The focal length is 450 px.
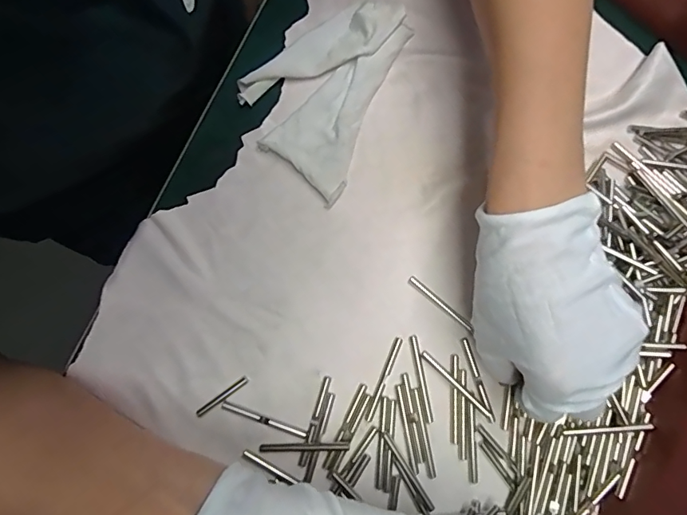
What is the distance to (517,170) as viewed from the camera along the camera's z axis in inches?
8.08

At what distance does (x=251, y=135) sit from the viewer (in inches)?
11.94

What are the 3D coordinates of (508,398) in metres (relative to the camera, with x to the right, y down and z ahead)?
(0.104, 0.089, 0.280)

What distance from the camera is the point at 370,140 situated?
306 millimetres

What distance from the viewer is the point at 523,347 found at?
21.4 centimetres

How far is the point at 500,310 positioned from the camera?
8.69 inches

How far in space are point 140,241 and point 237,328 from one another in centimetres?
8.1

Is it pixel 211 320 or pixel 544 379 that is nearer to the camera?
pixel 544 379

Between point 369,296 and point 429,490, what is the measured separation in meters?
0.123

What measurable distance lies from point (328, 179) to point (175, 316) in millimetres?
128

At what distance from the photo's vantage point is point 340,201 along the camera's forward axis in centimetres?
29.8

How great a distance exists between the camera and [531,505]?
0.877 ft

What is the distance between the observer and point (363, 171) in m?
0.302

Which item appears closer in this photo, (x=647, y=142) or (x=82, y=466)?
(x=82, y=466)

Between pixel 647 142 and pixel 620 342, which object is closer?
pixel 620 342

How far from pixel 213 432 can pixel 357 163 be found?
7.51 inches

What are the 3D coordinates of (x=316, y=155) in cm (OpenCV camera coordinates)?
(-1.7, -6.7, 30.0)

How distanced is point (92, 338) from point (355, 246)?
6.65 inches

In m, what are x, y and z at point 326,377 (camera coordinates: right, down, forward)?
(-0.010, 0.075, 0.284)

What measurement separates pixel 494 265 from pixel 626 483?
16.8 centimetres

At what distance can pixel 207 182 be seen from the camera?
0.300 metres
